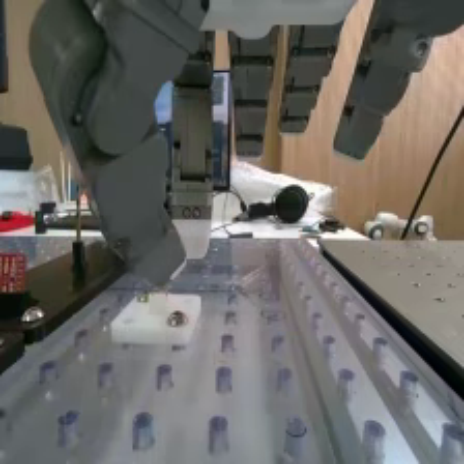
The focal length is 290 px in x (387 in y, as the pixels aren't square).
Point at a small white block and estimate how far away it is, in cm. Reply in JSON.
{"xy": [135, 324], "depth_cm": 13.7}
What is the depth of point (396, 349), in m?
0.131
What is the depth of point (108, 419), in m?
0.094
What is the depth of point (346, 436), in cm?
8.8
